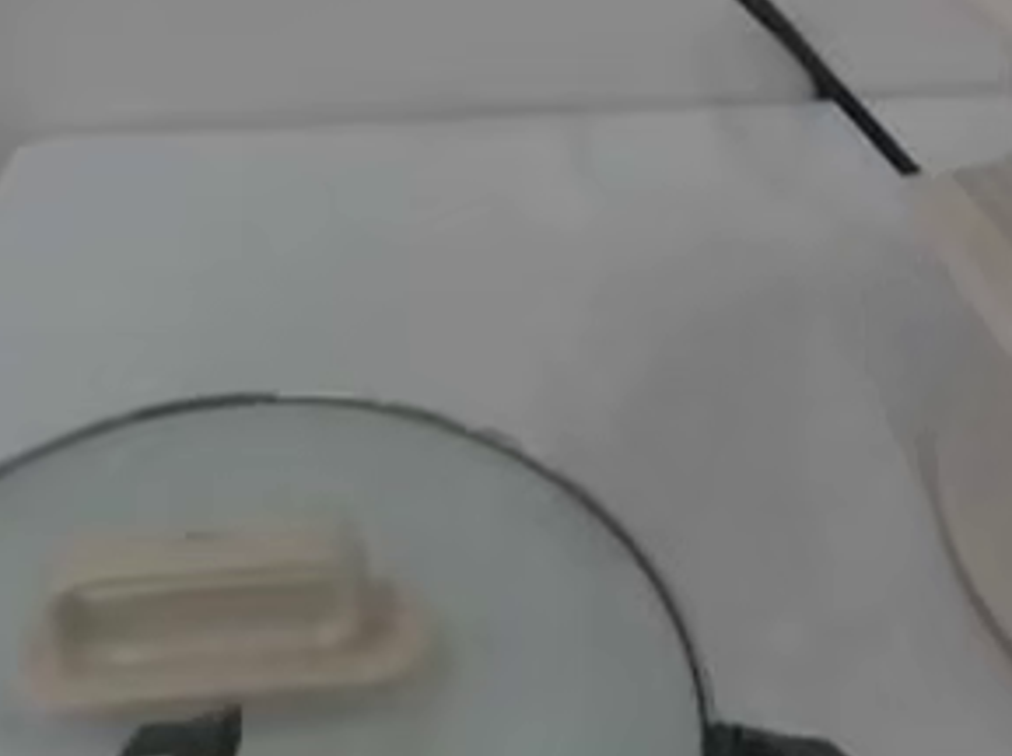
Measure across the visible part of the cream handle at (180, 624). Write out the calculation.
Actual size ~ 10.6 cm
Edges: (28, 642), (410, 598)
Size in the image = sqrt((410 - 28)**2 + (642 - 598)**2) = 385 px
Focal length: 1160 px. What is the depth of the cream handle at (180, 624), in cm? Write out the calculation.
Depth = focal length * actual size / size in the image = 1160 * 10.6 / 385 = 31.9 cm
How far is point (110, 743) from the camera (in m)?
0.33
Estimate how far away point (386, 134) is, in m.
0.63
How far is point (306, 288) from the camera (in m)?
0.52
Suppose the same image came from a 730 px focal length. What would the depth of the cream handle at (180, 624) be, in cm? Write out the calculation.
Depth = focal length * actual size / size in the image = 730 * 10.6 / 385 = 20.1 cm
